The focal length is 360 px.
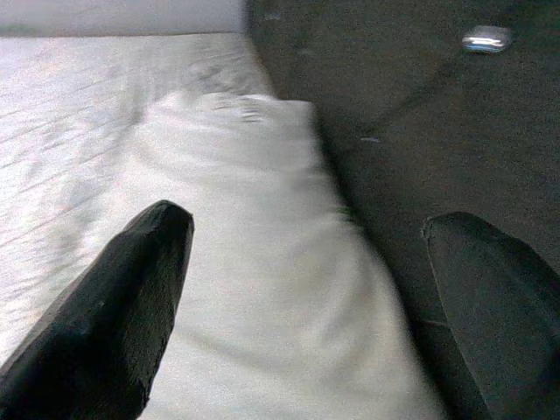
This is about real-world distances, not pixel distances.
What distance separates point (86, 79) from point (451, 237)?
104.9 cm

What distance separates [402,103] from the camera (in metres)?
0.354

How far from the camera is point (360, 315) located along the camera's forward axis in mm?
299

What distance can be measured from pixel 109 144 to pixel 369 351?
655mm

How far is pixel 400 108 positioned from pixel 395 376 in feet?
0.817

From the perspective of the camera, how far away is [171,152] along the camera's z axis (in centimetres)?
45.1

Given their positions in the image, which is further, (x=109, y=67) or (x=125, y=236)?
(x=109, y=67)

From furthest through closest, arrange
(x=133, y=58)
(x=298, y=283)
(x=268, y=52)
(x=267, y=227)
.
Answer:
(x=133, y=58)
(x=268, y=52)
(x=267, y=227)
(x=298, y=283)

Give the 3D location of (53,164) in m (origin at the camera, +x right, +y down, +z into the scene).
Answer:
(-0.431, -0.083, 0.665)

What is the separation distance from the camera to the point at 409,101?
0.342 m

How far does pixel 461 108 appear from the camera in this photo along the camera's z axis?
0.279m

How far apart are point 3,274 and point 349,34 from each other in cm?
56.5

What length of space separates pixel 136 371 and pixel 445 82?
309 mm

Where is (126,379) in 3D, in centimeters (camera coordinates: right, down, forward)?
(-2.8, 3.0, 6.3)

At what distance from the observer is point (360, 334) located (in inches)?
11.24

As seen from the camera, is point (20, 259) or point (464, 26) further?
point (20, 259)

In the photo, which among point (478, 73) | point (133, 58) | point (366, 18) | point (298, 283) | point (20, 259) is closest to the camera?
point (478, 73)

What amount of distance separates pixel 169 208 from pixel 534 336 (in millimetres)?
82

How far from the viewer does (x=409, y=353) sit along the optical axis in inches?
11.31

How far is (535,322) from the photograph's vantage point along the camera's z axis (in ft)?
0.202

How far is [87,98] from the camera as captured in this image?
0.844 metres

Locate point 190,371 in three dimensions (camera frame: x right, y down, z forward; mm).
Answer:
(-69, 122, 267)

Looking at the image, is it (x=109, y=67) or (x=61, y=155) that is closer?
(x=61, y=155)
